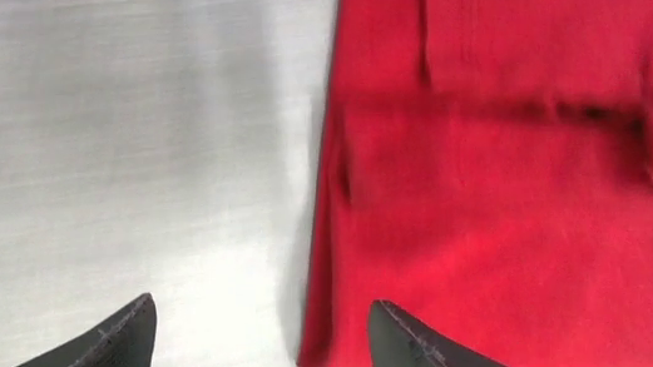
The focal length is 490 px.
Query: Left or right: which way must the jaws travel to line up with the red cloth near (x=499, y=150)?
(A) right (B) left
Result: A
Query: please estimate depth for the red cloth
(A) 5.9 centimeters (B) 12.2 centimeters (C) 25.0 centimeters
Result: C
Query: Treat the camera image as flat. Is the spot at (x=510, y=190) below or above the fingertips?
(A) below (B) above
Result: B
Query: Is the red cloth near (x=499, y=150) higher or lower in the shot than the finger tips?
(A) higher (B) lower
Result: A
